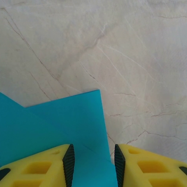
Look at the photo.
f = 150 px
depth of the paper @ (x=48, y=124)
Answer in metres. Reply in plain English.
The camera is separated from the paper @ (x=48, y=124) by 0.086 metres.
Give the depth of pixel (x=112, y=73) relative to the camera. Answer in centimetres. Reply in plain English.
Relative to the camera, pixel (x=112, y=73) sits at a depth of 11.5 centimetres.
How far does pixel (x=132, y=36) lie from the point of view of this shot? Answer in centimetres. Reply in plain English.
Looking through the camera, pixel (x=132, y=36) is about 12.7 centimetres away.
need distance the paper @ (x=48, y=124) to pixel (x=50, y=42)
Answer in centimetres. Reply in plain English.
Pixel (x=50, y=42) lies at a distance from the paper @ (x=48, y=124) of about 4.7 centimetres.
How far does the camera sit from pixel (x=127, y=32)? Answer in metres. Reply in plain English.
The estimated depth of pixel (x=127, y=32) from the camera is 0.123 metres.
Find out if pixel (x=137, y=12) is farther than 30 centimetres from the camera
no
